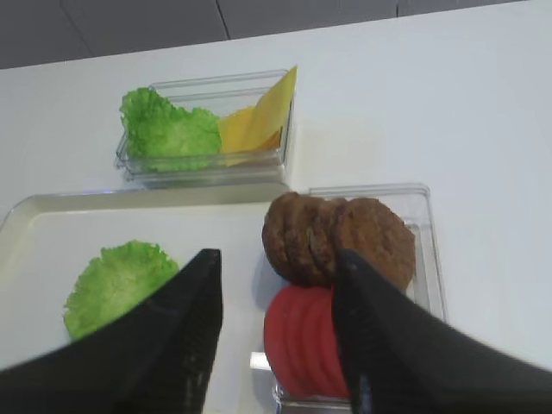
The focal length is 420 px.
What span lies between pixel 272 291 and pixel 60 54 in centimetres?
96.4

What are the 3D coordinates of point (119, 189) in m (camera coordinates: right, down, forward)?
(-0.204, -0.006, 0.542)

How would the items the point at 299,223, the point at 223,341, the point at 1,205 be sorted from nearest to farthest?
the point at 299,223, the point at 223,341, the point at 1,205

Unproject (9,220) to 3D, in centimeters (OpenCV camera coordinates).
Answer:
(-32.9, 3.2, 52.0)

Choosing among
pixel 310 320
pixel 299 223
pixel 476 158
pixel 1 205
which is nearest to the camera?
pixel 310 320

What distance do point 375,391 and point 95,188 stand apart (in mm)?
542

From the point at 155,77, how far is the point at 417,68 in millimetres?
401

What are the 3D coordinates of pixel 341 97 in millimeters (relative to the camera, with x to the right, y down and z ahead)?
(85, -130, 566)

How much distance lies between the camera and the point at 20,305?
1.524 ft

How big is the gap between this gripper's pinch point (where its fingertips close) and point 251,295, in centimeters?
30.6

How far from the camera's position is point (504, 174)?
0.445 m

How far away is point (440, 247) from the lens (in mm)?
410

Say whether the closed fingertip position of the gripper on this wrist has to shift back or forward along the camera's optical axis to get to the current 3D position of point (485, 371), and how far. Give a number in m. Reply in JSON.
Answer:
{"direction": "back", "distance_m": 0.064}

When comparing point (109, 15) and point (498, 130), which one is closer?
point (498, 130)

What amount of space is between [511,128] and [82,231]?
1.688ft

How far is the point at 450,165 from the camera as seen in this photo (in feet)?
1.528

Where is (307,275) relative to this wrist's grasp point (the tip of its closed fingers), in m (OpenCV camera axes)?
(0.025, 0.044, 0.235)

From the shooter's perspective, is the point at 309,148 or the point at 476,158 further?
the point at 309,148

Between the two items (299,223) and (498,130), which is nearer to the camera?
(299,223)

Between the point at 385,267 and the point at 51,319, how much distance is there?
348mm

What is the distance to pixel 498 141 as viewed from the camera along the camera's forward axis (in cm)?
47.1

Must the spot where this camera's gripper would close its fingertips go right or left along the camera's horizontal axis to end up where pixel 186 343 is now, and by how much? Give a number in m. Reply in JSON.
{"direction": "left", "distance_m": 0.018}

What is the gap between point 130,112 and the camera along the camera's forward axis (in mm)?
492

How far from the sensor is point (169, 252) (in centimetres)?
46.8

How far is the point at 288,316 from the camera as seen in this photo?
33.8 cm

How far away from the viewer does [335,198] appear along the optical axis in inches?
15.70

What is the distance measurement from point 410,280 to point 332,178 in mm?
153
